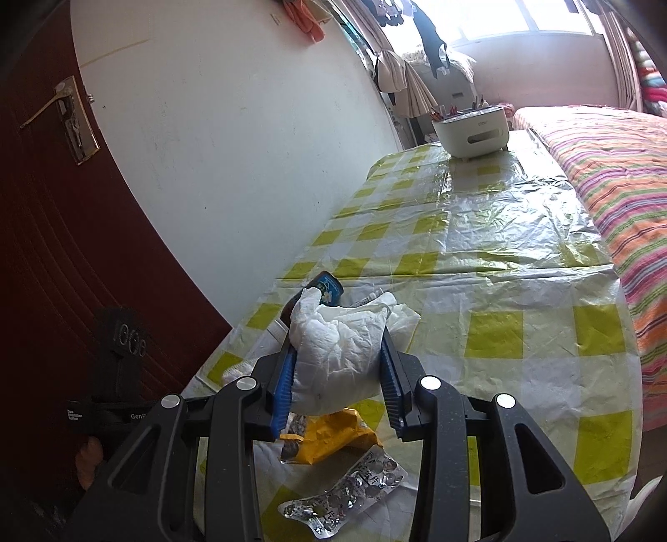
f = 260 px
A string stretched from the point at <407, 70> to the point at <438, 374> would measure 1796 mm.
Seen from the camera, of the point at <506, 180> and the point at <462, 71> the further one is the point at <462, 71>.
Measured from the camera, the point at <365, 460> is 157 mm away.
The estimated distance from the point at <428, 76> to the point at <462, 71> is 272 mm.
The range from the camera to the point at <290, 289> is 443 mm.
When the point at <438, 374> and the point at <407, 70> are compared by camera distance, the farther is the point at <407, 70>.
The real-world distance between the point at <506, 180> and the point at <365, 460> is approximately 525 mm.
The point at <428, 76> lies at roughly 1371 mm from the camera.
